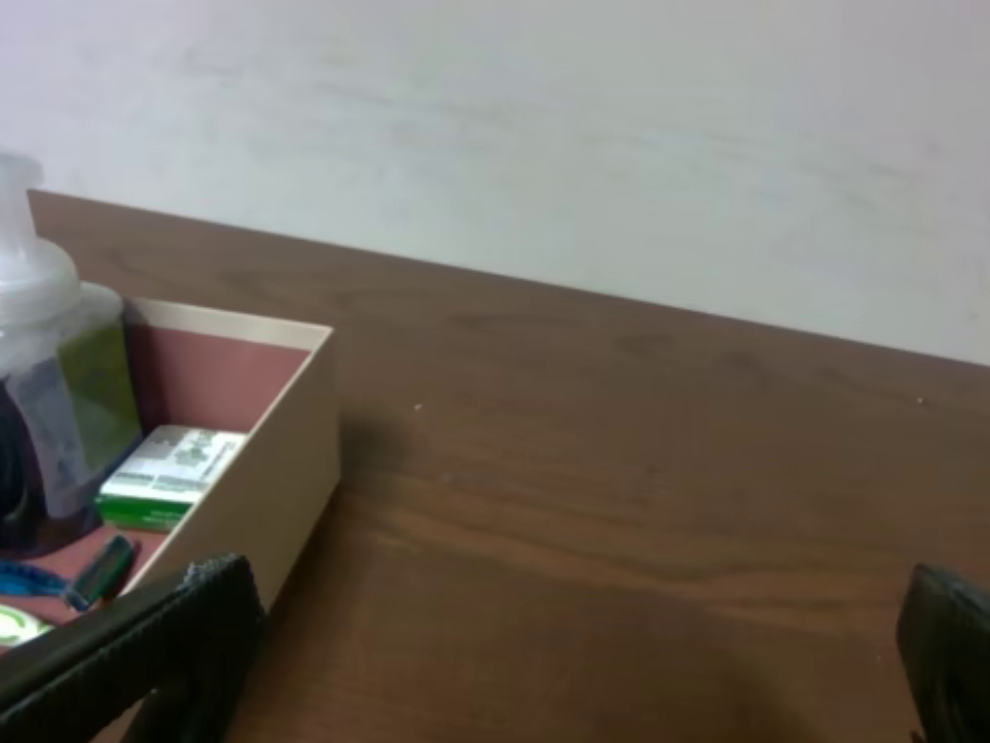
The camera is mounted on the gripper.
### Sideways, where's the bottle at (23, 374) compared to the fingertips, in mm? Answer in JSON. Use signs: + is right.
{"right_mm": -208}

